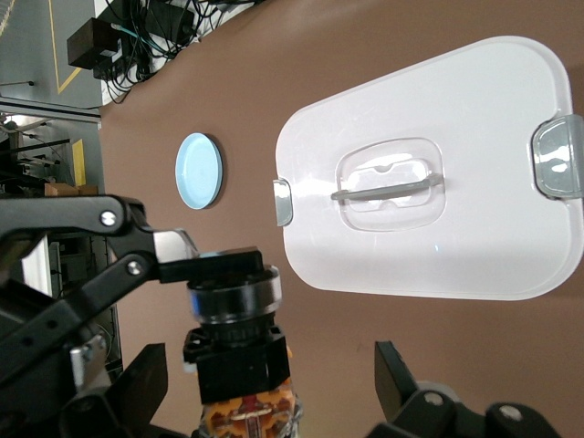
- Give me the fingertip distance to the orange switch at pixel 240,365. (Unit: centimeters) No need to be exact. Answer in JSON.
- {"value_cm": 6}
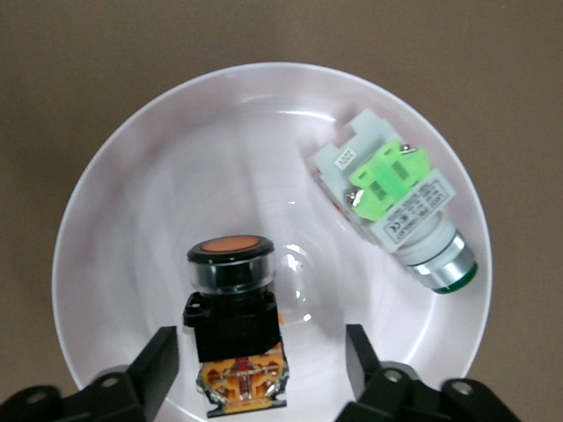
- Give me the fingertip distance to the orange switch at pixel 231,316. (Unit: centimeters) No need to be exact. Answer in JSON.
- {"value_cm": 4}
